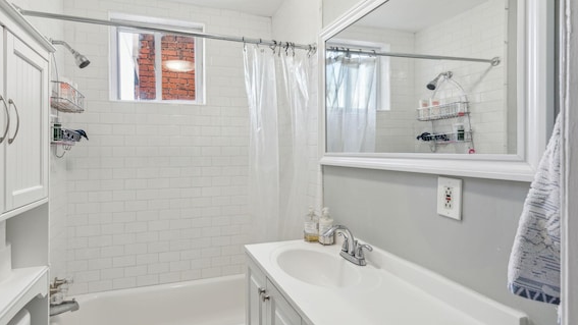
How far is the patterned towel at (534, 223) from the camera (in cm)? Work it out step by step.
Opposite edges: (558, 113), (558, 304)
Real span ≈ 29.7 cm
Apparent span = 304 - 113 = 191 px
Focal length ≈ 300 px
Depth = focal length * real span / apparent span = 300 * 29.7 / 191 = 46.6 cm
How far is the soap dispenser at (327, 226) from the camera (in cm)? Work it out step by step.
Opposite edges: (325, 206), (327, 245)
Real span ≈ 21.9 cm
Apparent span = sqrt((327 - 325)^2 + (245 - 206)^2) = 39 px
Depth = focal length * real span / apparent span = 300 * 21.9 / 39 = 168.5 cm
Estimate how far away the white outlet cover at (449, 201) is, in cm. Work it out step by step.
Opposite edges: (450, 177), (449, 218)
Real span ≈ 14.2 cm
Apparent span = sqrt((450 - 449)^2 + (218 - 177)^2) = 41 px
Depth = focal length * real span / apparent span = 300 * 14.2 / 41 = 103.9 cm
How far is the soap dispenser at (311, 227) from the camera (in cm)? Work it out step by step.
Opposite edges: (311, 207), (311, 242)
Real span ≈ 20.0 cm
Apparent span = 242 - 207 = 35 px
Depth = focal length * real span / apparent span = 300 * 20.0 / 35 = 171.4 cm
